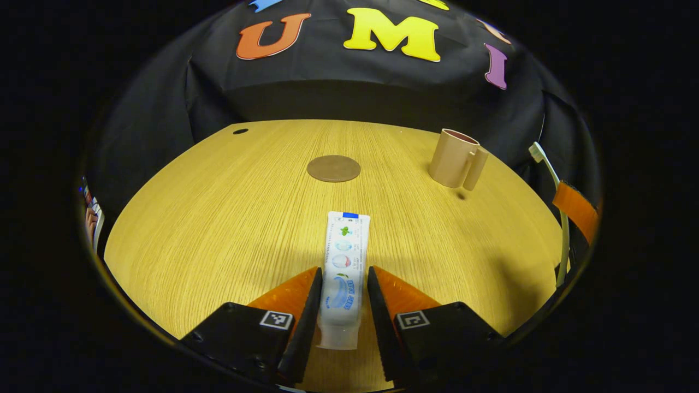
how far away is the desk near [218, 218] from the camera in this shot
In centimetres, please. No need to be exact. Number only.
17
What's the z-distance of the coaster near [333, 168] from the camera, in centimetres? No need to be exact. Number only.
28
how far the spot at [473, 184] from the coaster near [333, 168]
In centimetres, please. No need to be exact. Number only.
23
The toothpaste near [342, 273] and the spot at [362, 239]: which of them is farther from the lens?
spot at [362, 239]
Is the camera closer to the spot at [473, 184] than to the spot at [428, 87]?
yes
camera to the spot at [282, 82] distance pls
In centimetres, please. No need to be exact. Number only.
43
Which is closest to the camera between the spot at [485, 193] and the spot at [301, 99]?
spot at [485, 193]
